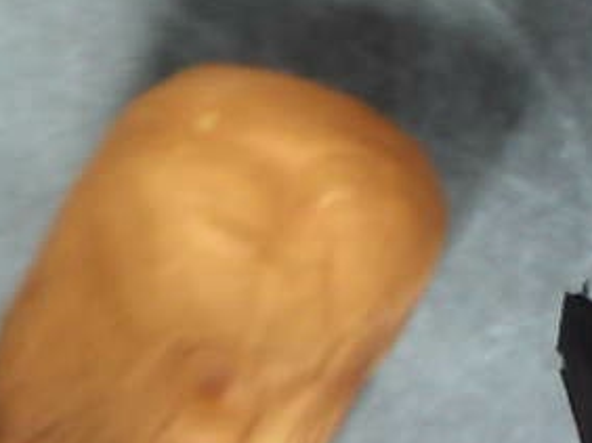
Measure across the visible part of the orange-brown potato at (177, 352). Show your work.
Physical size ≈ 4.2 cm
Opposite edges: (33, 268), (327, 439)
Size in the image = √((327 − 33)² + (439 − 268)²) = 340 px
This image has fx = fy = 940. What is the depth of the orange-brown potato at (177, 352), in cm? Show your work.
Depth = focal length × physical size / size in the image = 940 × 4.2 / 340 = 11.6 cm
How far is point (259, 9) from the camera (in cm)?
14.8
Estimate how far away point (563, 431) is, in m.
0.153
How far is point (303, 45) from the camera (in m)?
0.148
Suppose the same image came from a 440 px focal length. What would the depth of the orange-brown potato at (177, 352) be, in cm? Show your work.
Depth = focal length × physical size / size in the image = 440 × 4.2 / 340 = 5.4 cm
